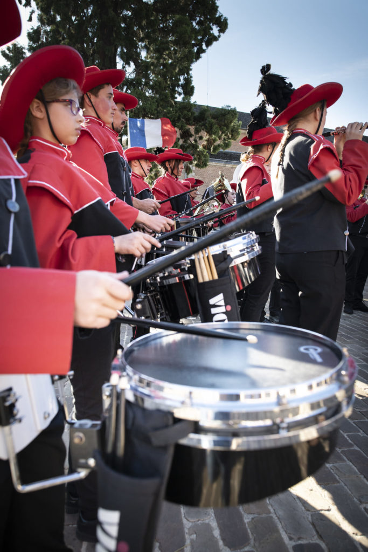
Prompt: the black drum shell at pixel [243, 473] vs the red wide-brim hat at pixel [307, 100], which is further away
A. the black drum shell
B. the red wide-brim hat
Response: B.

Prompt: Camera distance of the point at [103, 287]?
A. 717 mm
B. 402 mm
C. 1280 mm
D. 225 mm
Response: A.

Prompt: Checking: how far is the black drumstick at pixel [231, 227] from my camera right now?
A. 127 mm
B. 226 mm
C. 718 mm
D. 403 mm
Response: C.

Prompt: Which is closer to where the photo was taken from, the point at [320, 220] or the point at [247, 407]?
A. the point at [247, 407]
B. the point at [320, 220]
Response: A.

Prompt: Depth to the point at [213, 273], please.
A. 768 mm
B. 1485 mm
C. 2870 mm
Response: B.

